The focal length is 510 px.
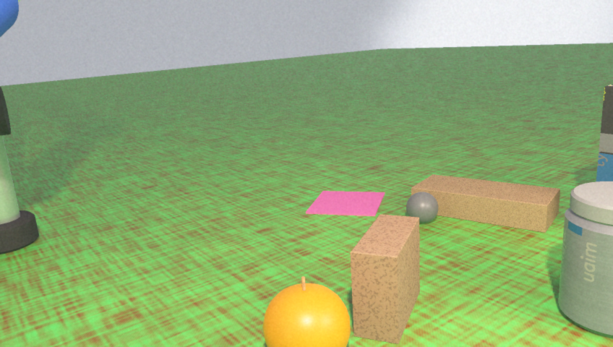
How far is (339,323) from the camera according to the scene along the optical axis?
358 mm

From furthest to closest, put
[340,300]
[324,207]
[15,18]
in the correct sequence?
[324,207], [15,18], [340,300]

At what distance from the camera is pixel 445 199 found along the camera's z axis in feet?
2.142

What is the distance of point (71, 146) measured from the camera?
1.319m

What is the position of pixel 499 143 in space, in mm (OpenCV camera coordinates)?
(394, -61, 1038)

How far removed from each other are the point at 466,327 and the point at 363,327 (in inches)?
3.38

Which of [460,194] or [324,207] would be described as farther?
[324,207]

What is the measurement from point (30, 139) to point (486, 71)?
6.764ft

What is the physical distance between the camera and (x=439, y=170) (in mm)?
871

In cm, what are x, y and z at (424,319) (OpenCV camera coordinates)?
(10.0, 12.4, 43.2)

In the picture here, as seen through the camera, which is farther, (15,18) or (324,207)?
(324,207)

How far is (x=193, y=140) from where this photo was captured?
1287 mm

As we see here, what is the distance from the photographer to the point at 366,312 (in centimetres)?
40.3

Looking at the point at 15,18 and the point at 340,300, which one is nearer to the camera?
the point at 340,300

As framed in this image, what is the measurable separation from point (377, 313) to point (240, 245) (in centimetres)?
25.4

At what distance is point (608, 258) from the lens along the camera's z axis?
14.65 inches

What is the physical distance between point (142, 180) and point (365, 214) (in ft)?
1.520

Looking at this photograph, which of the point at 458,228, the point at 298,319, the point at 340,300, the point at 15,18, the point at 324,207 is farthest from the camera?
the point at 324,207

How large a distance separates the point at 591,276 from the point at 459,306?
0.111m

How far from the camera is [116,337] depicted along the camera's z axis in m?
0.437

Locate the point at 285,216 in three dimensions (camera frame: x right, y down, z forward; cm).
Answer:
(-2.9, 5.9, 70.1)

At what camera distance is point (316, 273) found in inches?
20.79

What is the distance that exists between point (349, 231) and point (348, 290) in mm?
151
